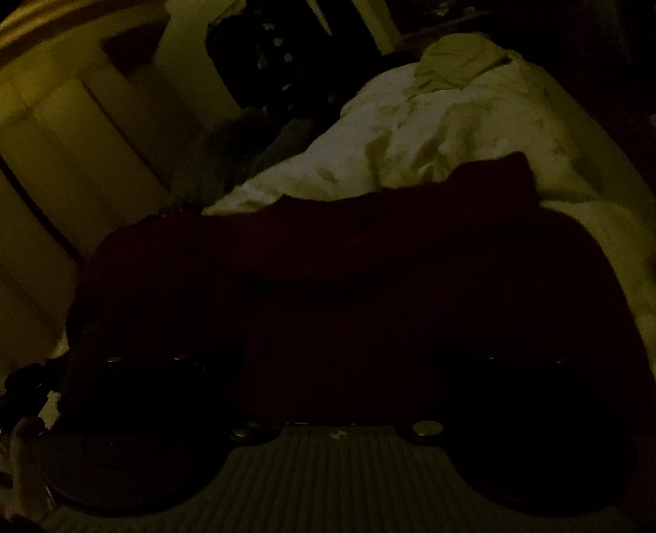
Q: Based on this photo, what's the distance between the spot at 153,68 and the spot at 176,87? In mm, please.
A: 359 mm.
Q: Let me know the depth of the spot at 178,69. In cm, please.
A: 217.7 cm.
